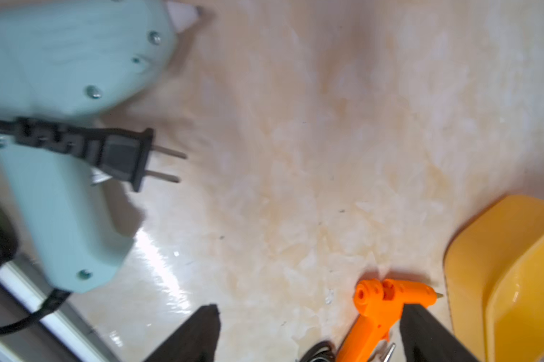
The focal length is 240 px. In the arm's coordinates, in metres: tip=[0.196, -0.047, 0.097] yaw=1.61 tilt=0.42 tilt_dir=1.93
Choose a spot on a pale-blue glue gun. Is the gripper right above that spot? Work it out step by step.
Pale-blue glue gun: pixel (58, 60)
Spot straight below the gripper: (258, 213)
Error right in the image: about -0.078 m
Error up in the image: about 0.090 m
Image right, in the arm's axes = (cos(yaw), sin(yaw)) = (cos(1.61), sin(1.61)) = (-0.039, 0.999)
Image up, in the arm's axes = (-sin(yaw), cos(yaw)) = (-0.999, -0.039)
Move = error right * image right + error up * image up = -0.078 * (-0.039, 0.999) + 0.090 * (-0.999, -0.039) = (-0.087, -0.081) m
Target = tip + move = (0.196, -0.047) + (-0.087, -0.081) = (0.109, -0.128) m
Length of the move = sqrt((-0.087)^2 + (-0.081)^2) = 0.119 m
Lined up (within 0.02 m)? 0.119 >= 0.02, so no
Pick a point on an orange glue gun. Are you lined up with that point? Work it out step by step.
Orange glue gun: pixel (380, 298)
Spot straight below the gripper: (258, 213)
Error right in the image: about 0.104 m
Error up in the image: about -0.095 m
Image right, in the arm's axes = (cos(yaw), sin(yaw)) = (cos(1.61), sin(1.61)) = (-0.039, 0.999)
Image up, in the arm's axes = (-sin(yaw), cos(yaw)) = (-0.999, -0.039)
Move = error right * image right + error up * image up = 0.104 * (-0.039, 0.999) + (-0.095) * (-0.999, -0.039) = (0.091, 0.108) m
Target = tip + move = (0.196, -0.047) + (0.091, 0.108) = (0.287, 0.061) m
Length of the move = sqrt(0.091^2 + 0.108^2) = 0.141 m
Lined up (within 0.02 m)? 0.141 >= 0.02, so no
